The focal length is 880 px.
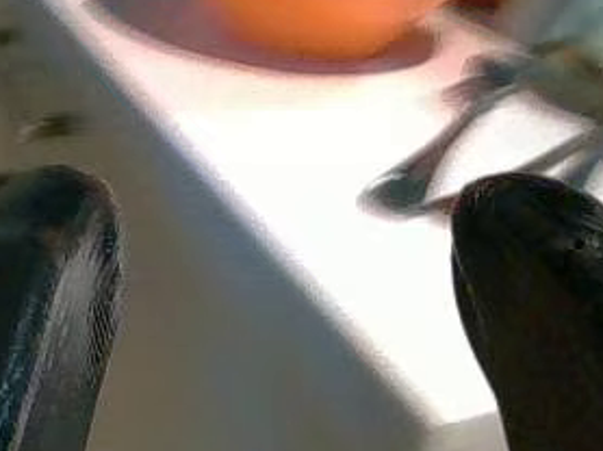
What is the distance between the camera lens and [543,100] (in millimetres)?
436

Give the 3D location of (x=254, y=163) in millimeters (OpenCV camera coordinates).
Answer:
(-18, -24, 341)

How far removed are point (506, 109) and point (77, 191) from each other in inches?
14.04

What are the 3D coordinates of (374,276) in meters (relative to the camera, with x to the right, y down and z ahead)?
(0.022, 0.015, 0.280)

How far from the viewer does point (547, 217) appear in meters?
0.087

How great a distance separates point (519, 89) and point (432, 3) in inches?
2.37

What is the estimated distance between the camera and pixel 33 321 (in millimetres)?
67

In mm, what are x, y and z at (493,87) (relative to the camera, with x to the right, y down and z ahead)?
(92, -67, 438)

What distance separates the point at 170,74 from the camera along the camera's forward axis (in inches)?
16.43

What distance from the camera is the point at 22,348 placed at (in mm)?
65

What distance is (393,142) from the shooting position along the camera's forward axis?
0.375 m

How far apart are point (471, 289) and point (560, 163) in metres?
0.281

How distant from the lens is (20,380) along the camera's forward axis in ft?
0.207

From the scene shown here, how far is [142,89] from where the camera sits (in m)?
0.401

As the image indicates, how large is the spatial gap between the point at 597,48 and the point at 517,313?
44.9 centimetres

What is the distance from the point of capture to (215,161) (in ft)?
1.130

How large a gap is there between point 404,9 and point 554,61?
0.265 feet
